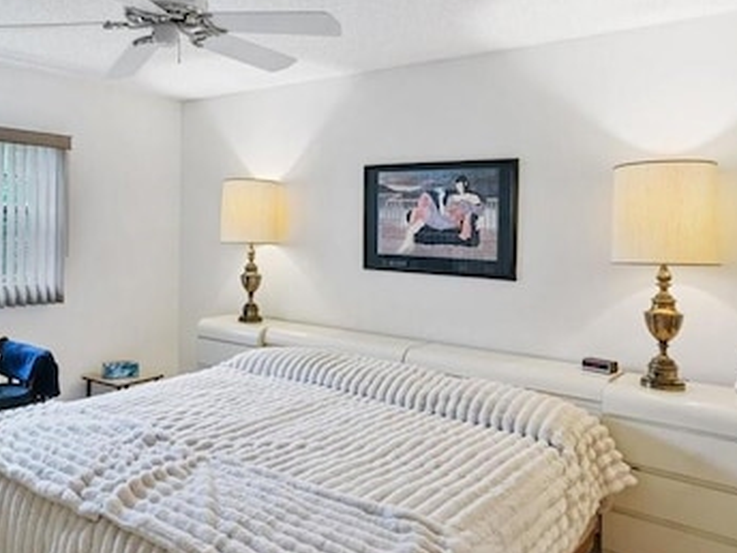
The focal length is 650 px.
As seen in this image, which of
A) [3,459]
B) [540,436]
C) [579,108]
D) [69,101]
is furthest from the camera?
[69,101]

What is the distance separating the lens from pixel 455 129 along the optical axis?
12.0 ft

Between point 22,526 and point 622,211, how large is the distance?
253 centimetres

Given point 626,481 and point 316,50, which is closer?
point 626,481

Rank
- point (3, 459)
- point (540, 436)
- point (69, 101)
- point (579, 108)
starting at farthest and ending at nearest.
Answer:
point (69, 101) > point (579, 108) > point (540, 436) > point (3, 459)

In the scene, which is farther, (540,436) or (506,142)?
(506,142)

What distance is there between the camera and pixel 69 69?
3.77m

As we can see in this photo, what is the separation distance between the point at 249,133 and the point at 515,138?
6.27 ft

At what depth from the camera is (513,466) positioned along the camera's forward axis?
228cm

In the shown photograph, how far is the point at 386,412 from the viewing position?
2825 millimetres

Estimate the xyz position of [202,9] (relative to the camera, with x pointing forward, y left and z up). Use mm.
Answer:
(2005, 547, 877)

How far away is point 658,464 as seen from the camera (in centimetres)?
279

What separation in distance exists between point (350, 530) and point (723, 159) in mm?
2306

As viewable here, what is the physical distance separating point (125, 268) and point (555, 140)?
9.77 ft

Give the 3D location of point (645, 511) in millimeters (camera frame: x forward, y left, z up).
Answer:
(2833, -1079, -917)

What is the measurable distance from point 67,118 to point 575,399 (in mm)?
3370

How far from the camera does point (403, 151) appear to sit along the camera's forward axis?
12.6ft

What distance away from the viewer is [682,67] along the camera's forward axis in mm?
3022

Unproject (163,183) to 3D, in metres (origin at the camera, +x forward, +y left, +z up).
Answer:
(4.71, 1.56, 0.71)

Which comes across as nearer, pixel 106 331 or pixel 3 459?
pixel 3 459

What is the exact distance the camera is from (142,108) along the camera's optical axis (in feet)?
14.6

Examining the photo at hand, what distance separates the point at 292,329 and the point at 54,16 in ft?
7.16

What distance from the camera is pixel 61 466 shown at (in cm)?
201
